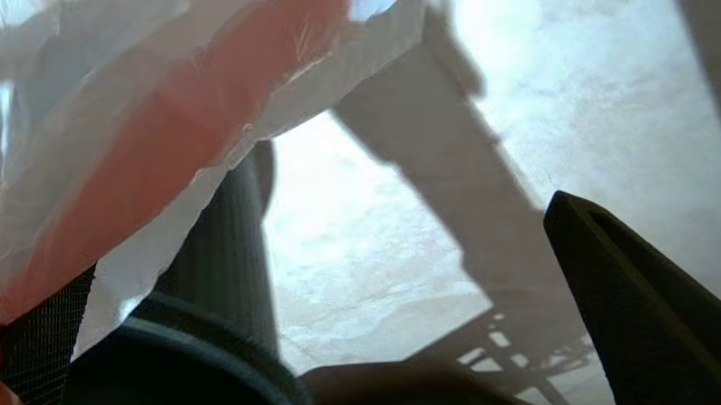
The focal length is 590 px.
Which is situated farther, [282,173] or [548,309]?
[548,309]

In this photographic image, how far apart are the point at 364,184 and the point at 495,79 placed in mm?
145

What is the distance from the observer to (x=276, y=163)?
525 millimetres

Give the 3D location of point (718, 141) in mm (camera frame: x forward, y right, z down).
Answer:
(621, 343, -58)

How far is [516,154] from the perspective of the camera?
57.4cm

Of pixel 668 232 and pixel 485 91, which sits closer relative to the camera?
pixel 485 91

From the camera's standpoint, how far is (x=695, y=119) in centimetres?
59.7

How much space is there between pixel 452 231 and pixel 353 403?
0.911 feet

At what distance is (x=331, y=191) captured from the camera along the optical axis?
21.83 inches

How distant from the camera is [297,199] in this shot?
55.1 cm

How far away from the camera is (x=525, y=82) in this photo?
531 millimetres

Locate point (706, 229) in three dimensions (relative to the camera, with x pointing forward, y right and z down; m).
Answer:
(0.693, 0.373, 0.031)

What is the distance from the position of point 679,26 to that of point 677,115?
0.299ft

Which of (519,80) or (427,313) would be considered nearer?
(519,80)

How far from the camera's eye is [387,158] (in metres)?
0.545

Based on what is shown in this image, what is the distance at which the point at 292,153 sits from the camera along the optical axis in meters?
0.522

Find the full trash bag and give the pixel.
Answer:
(64, 85)

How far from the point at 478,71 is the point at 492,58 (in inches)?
0.56
